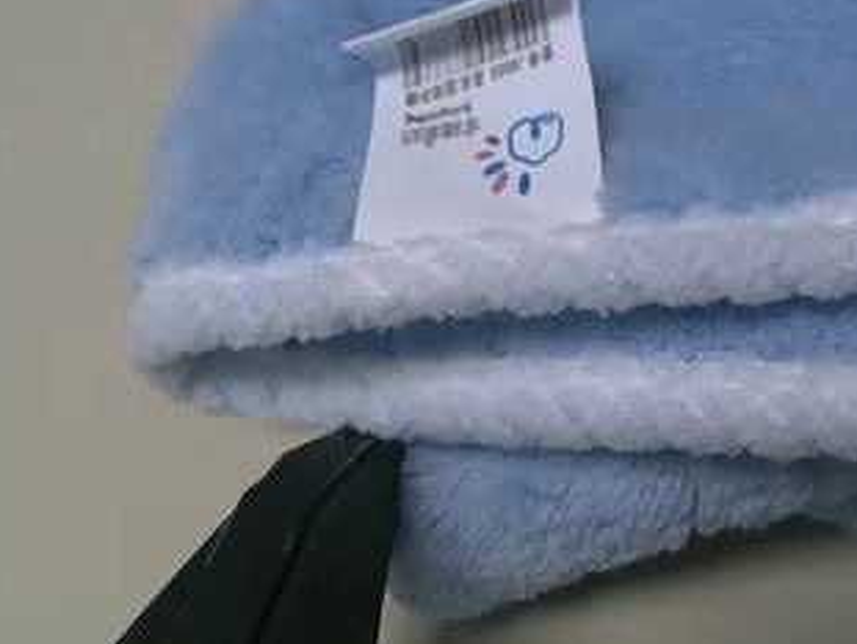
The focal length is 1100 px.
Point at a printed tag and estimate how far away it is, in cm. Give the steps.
Location: (476, 100)
Opposite edges: (375, 117), (592, 94)
Size in the image = √((592 − 375)² + (117 − 94)²) = 218 px
True size ≈ 2.5 cm
Distance from the camera = focal length × true size ÷ size in the image = 1100 × 2.5 ÷ 218 = 12.6 cm
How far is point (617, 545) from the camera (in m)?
0.123
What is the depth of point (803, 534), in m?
0.160
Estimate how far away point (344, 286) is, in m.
0.107
